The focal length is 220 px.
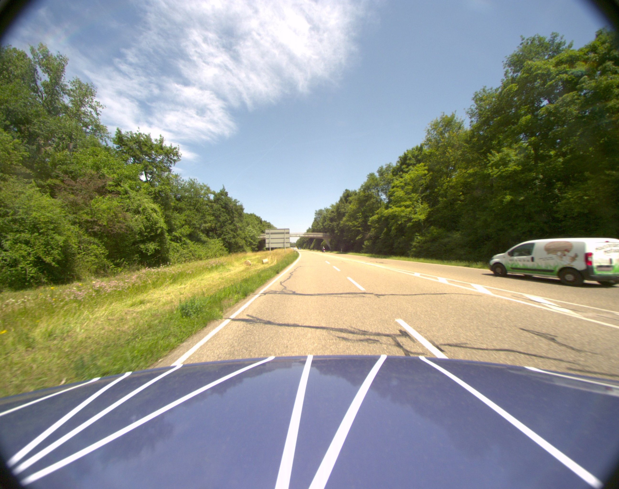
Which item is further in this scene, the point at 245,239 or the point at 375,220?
the point at 245,239

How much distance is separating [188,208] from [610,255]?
3997 centimetres

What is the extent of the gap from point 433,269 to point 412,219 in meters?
19.9

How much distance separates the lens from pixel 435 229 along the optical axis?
23652mm

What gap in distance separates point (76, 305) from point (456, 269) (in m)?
17.8

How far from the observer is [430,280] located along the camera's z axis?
9.64m

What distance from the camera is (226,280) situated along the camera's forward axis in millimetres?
11979

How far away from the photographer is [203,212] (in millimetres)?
36634

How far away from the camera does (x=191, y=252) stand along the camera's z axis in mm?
28669

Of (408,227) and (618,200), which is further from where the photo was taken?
(408,227)

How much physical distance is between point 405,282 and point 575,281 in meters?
5.36

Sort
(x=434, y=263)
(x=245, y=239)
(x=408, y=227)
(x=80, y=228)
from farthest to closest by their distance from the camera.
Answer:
1. (x=245, y=239)
2. (x=408, y=227)
3. (x=434, y=263)
4. (x=80, y=228)

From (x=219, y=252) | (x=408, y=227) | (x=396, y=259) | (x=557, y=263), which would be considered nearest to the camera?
(x=557, y=263)

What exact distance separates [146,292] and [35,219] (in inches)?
262

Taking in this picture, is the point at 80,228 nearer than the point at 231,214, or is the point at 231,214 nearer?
the point at 80,228

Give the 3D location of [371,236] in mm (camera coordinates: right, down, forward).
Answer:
(12482, -2041, 44431)

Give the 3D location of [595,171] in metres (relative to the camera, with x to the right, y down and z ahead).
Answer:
(17.66, -4.68, 13.46)

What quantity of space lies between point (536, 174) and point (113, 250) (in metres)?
29.5

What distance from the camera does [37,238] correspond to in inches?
385

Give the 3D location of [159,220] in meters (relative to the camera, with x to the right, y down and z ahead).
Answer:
(-13.14, -2.29, 18.87)

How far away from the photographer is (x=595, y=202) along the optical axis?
39.1 ft

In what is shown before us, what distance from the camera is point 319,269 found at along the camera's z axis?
1519 centimetres

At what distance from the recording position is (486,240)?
1962 cm
